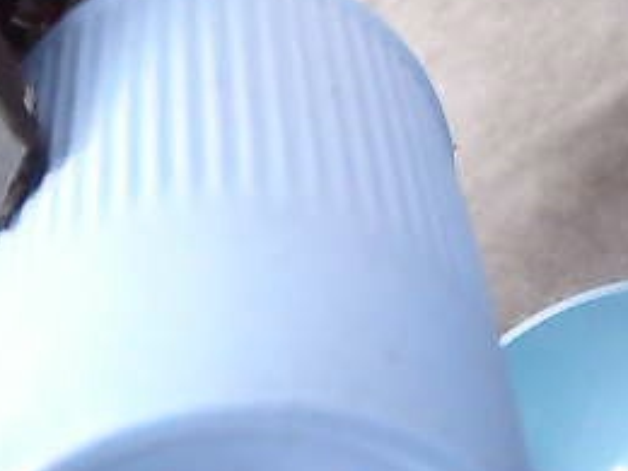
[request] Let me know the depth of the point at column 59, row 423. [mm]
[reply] 84 millimeters.
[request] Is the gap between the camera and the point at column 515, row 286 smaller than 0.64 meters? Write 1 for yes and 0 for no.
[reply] 1
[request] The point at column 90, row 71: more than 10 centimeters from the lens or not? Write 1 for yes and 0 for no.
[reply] 1
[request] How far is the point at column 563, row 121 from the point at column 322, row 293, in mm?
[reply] 355 millimeters.
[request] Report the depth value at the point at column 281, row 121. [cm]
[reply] 11.2 centimeters.
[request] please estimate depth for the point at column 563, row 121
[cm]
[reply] 43.0 centimeters.
